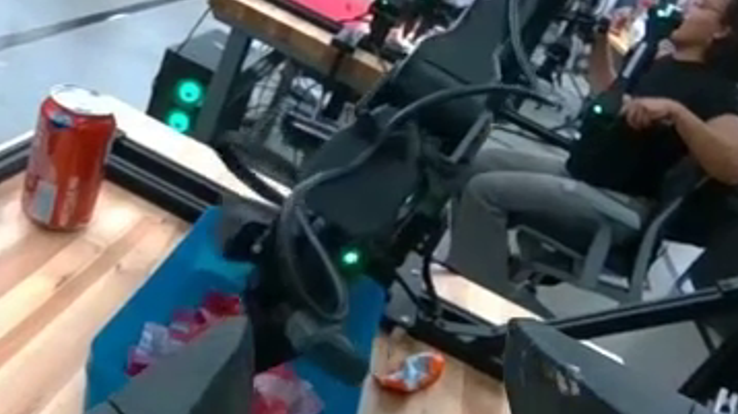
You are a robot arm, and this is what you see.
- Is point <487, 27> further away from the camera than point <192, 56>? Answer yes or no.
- No.
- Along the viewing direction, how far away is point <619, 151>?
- Close to 197.4 cm.
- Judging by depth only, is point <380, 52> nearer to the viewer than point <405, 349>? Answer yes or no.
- No.
